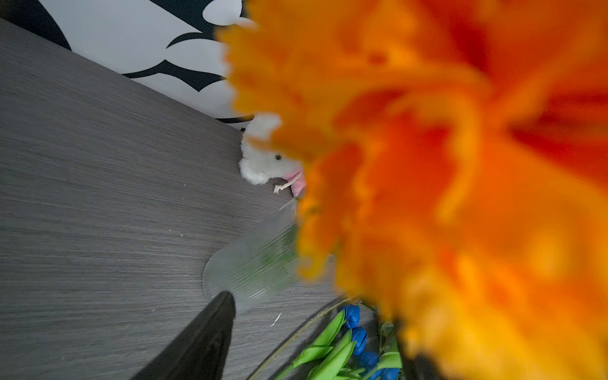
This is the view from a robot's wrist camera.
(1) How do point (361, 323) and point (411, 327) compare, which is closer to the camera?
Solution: point (411, 327)
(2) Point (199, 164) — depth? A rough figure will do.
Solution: 0.35 m
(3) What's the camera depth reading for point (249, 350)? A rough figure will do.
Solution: 0.27 m
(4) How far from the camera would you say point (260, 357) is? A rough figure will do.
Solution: 0.28 m
